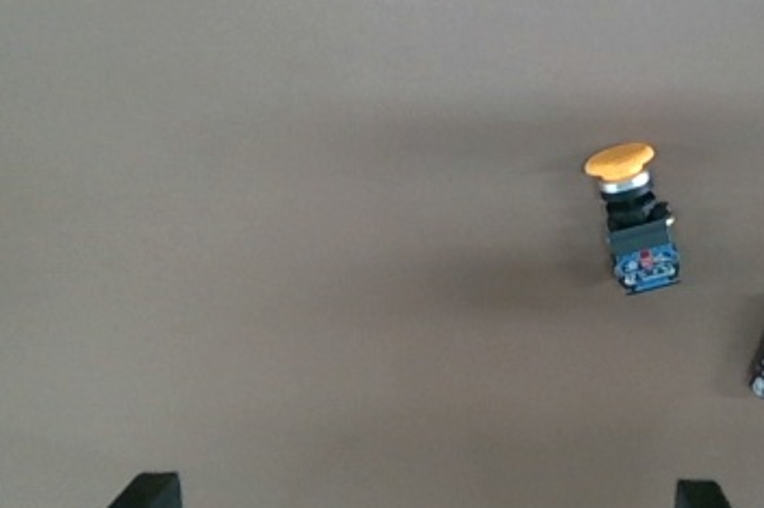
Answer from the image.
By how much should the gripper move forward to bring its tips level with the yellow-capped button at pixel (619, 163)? 0.302 meters
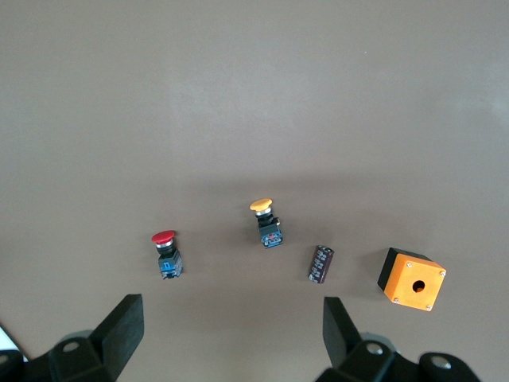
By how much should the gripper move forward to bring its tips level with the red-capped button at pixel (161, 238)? 0.360 meters
